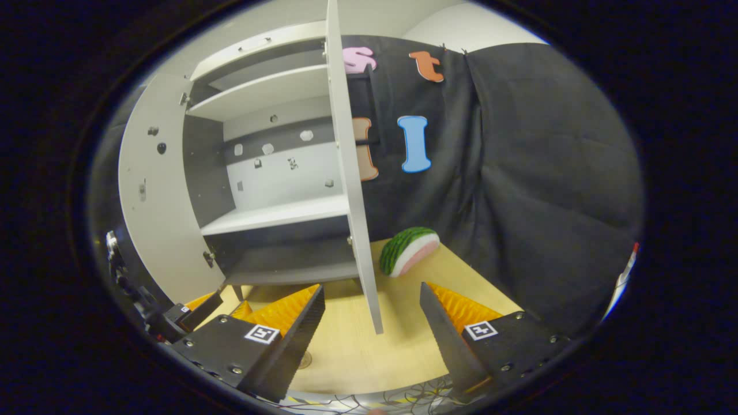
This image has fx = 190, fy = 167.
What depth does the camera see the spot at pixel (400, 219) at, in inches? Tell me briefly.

Its depth is about 32.2 inches.

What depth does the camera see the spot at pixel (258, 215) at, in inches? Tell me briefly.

Its depth is about 18.4 inches.

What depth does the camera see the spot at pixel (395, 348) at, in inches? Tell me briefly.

Its depth is about 13.2 inches.

